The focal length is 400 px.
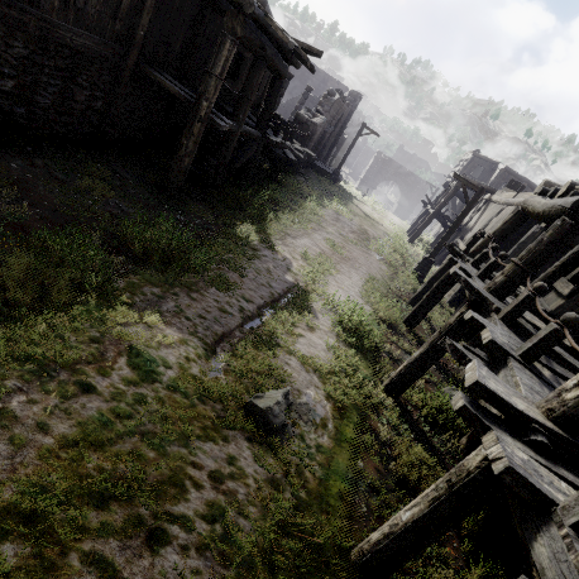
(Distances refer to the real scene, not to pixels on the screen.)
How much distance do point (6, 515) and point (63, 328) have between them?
2.49 m

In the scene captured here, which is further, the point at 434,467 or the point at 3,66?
the point at 3,66

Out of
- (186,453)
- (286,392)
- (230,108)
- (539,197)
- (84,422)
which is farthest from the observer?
(230,108)

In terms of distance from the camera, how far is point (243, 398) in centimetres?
573

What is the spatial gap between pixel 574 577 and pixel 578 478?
4.24ft

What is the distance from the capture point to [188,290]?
7486 millimetres

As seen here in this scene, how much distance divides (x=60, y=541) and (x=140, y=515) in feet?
2.16

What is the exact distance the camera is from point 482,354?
18.7 ft

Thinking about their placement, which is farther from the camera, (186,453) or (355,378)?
(355,378)

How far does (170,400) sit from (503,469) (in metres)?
3.85

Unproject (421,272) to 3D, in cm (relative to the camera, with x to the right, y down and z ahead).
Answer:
(614, -72, 1841)

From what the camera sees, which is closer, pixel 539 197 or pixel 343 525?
pixel 343 525

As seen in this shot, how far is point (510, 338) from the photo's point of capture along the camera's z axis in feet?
17.6

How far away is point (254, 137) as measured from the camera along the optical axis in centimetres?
1443

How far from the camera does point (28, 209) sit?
7397mm

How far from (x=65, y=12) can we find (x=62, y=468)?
28.6 feet

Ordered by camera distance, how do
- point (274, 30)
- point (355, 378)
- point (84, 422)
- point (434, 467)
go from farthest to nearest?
point (274, 30) > point (355, 378) > point (434, 467) > point (84, 422)

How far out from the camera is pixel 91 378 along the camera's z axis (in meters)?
4.73

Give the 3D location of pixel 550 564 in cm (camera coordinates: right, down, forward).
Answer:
(155, 164, 217)

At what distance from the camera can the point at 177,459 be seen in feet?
14.3

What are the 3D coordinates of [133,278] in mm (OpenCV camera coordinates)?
(-2600, -144, 7047)

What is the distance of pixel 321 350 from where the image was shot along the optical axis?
807 cm

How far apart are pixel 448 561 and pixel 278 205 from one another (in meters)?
14.0
